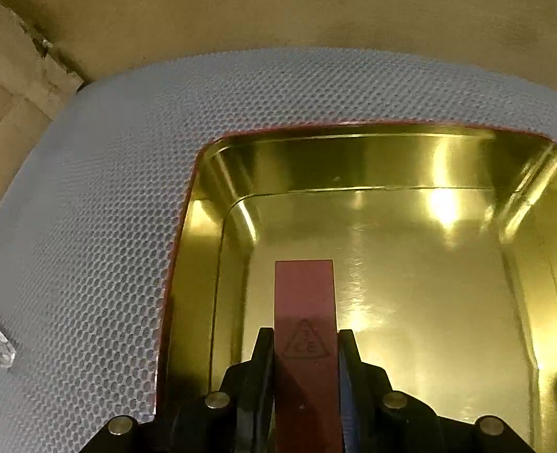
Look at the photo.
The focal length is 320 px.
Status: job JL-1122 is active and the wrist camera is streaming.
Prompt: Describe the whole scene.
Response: A shiny gold container with a reddish rim sits open on a grey textured surface. A dark red strip with a triangular mark and black parts with round fasteners extend in from the bottom of the view. A plain brownish surface is visible beyond the grey one.

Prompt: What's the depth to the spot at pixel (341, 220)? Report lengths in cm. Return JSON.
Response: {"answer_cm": 16.6}

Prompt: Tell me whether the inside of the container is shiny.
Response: Yes, it's shiny.

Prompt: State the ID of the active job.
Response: The active job is JL-1122.

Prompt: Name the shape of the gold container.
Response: Rectangular with rounded corners

